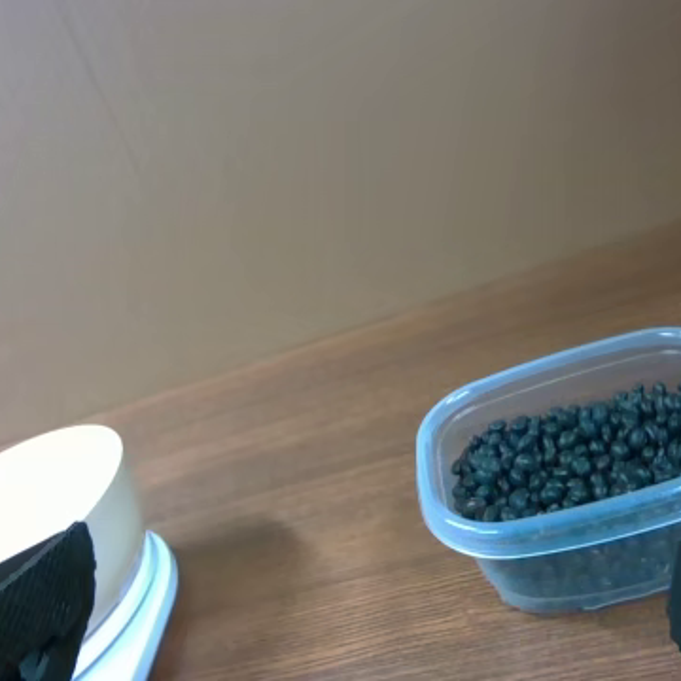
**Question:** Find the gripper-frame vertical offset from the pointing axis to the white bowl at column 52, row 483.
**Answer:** down by 18.1 centimeters

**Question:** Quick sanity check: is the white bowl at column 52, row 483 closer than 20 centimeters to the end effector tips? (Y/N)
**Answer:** N

